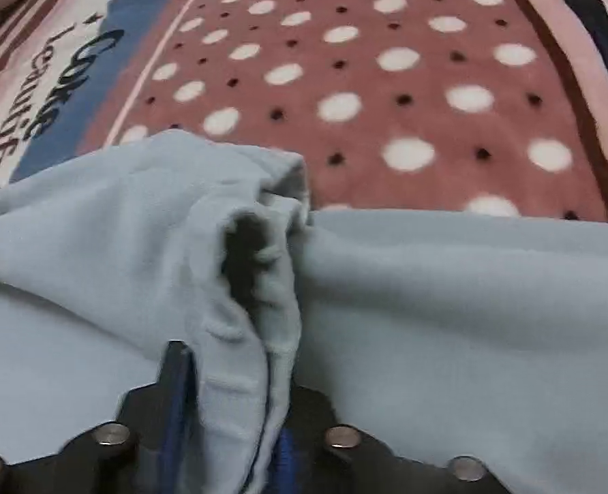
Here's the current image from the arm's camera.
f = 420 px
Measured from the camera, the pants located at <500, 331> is eleven centimetres away.
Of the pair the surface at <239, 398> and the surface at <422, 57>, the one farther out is the surface at <422, 57>.
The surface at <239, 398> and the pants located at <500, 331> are seven centimetres apart.
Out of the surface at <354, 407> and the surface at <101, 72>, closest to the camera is the surface at <354, 407>.
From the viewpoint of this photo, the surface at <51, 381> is fourteen centimetres away.
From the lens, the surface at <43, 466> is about six centimetres away.
